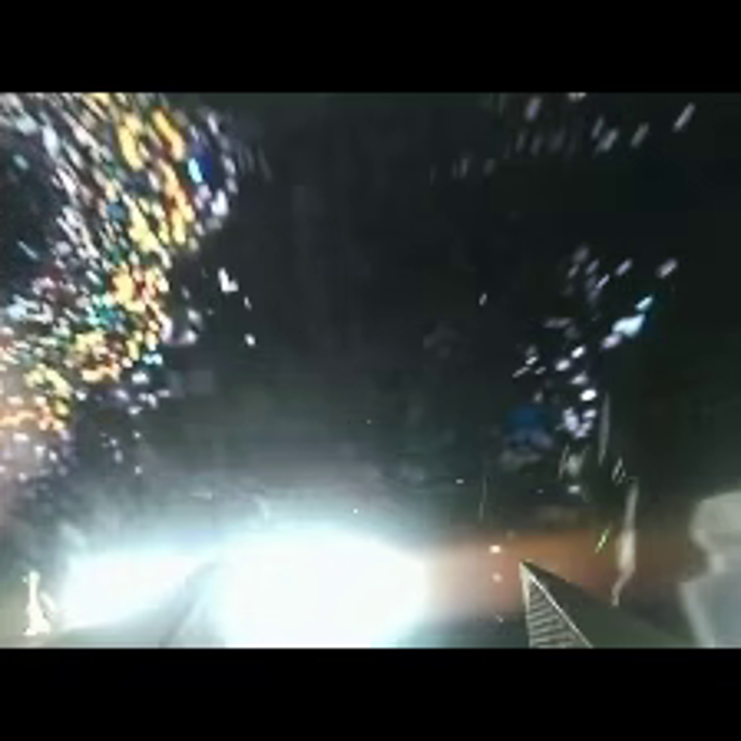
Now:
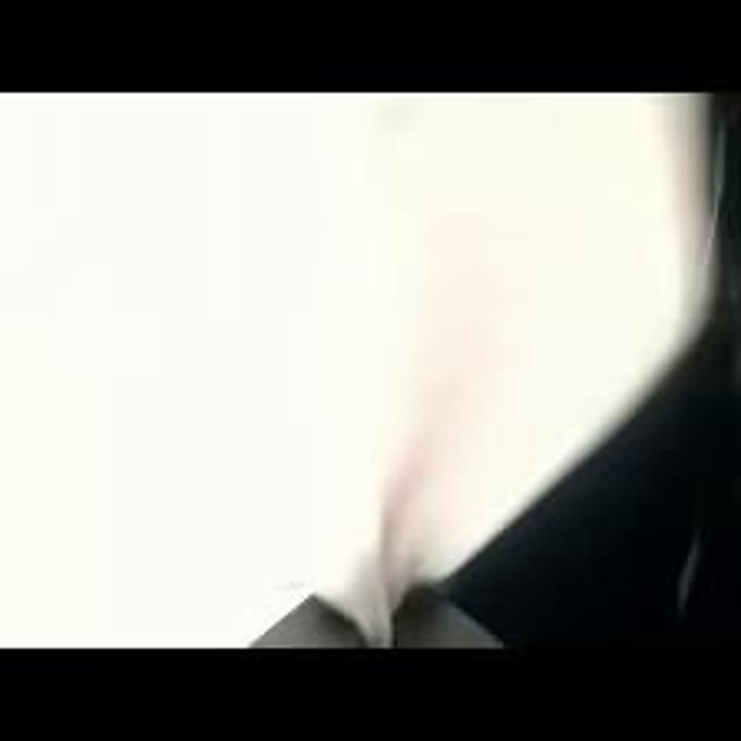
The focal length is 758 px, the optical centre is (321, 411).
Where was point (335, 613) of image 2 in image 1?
on the gripper
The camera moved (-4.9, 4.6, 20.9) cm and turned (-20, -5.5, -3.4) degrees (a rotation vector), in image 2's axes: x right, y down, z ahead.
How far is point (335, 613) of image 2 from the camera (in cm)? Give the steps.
Same point in image 1: it moves with the camera, so can't triangulate
Estimated depth ≈ 12.8 cm
